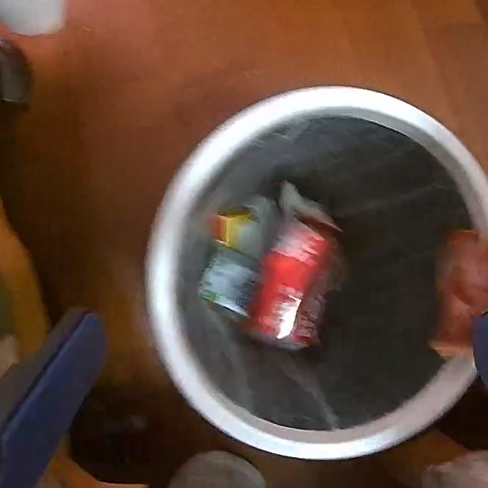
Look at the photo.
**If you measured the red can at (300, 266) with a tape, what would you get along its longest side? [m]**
~0.126 meters

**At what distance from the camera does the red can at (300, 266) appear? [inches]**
~16.5 inches

